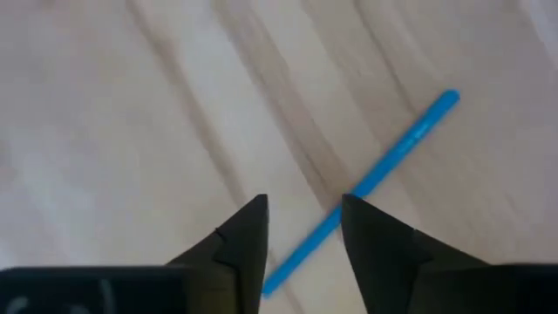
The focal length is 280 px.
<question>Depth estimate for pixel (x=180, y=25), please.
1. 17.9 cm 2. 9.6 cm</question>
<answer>1</answer>
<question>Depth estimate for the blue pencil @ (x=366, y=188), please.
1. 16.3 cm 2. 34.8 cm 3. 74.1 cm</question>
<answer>1</answer>
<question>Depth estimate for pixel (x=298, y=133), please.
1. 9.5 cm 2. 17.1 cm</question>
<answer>2</answer>
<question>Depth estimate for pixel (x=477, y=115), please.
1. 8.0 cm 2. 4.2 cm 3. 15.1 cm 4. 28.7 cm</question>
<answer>3</answer>
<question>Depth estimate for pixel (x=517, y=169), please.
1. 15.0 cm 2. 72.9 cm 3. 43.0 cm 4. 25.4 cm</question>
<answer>1</answer>
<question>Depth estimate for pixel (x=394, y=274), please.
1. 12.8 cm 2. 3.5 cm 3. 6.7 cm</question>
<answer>3</answer>
